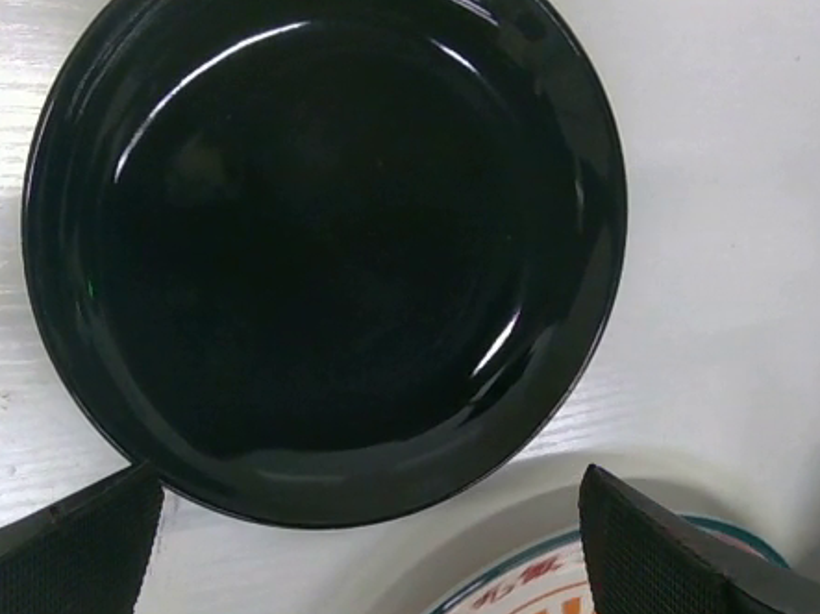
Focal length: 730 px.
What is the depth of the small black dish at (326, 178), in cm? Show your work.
Physical size ≈ 14.8 cm
Edge pixels: (24, 236), (622, 236)
Apparent size = 622 − 24 = 598 px
Distance from the camera = focal length × physical size / apparent size = 730 × 14.8 / 598 = 18.1 cm
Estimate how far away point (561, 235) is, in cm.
19.5
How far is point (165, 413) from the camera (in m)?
0.179
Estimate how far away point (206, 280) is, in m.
0.176
